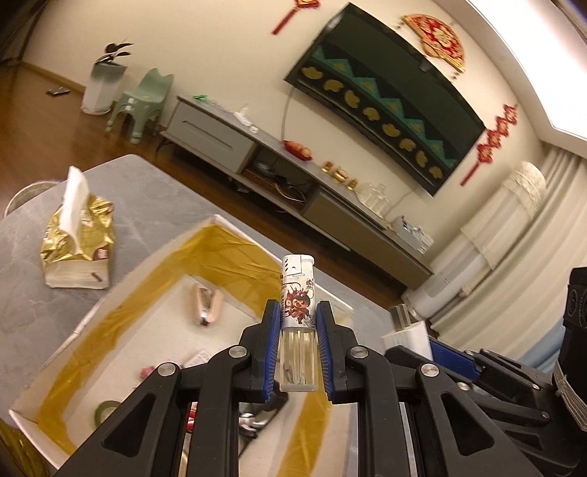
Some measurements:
* **pixel (364, 164) depth from viewpoint:** 5.4 ft
* **pixel (444, 107) depth from viewpoint:** 4.1 ft
* **pixel (400, 261) depth from viewpoint:** 5.3 ft
* **pixel (302, 55) depth from viewpoint:** 3.9 ft
* **pixel (462, 105) depth from viewpoint:** 3.9 ft
